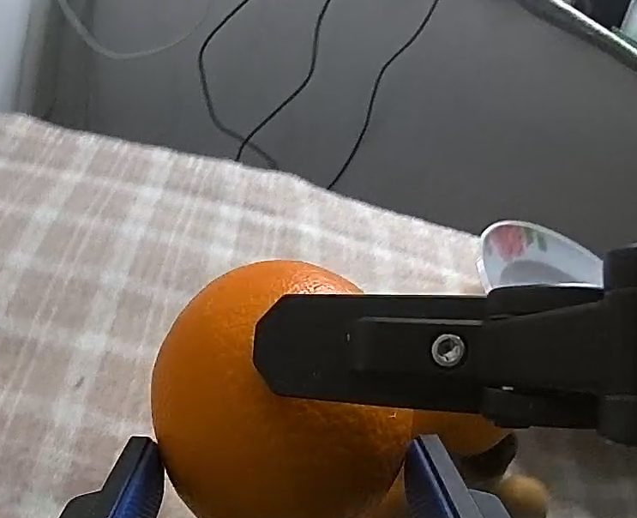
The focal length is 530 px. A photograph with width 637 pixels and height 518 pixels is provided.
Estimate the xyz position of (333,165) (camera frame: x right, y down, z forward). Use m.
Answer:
(0.020, -0.118, 0.660)

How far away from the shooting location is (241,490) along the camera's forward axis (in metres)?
0.097

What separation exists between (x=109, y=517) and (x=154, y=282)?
0.569 feet

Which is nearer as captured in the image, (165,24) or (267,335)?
(267,335)

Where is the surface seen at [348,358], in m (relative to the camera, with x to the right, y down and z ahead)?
(0.005, 0.016, 0.085)

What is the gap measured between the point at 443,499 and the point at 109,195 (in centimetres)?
25.1

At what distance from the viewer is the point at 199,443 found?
101 mm

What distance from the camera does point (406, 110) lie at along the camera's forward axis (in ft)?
2.025

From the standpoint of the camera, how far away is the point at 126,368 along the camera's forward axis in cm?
20.3

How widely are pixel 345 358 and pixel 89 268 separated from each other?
0.190m

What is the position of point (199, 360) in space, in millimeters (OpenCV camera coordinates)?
(-25, 21, 108)

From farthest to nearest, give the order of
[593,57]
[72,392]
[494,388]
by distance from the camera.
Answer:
1. [593,57]
2. [72,392]
3. [494,388]

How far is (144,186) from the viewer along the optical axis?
299 mm

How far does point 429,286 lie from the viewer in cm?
32.4

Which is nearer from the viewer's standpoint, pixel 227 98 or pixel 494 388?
pixel 494 388

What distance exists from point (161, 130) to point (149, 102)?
38 millimetres

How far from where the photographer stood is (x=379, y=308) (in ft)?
0.283

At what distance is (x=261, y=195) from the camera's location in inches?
13.07

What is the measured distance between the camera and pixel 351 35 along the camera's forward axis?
0.544m

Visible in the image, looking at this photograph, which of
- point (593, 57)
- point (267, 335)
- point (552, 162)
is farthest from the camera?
point (552, 162)

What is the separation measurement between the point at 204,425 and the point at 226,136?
0.540 meters

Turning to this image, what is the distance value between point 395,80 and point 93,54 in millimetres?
352

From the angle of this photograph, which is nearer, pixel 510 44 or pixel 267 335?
pixel 267 335
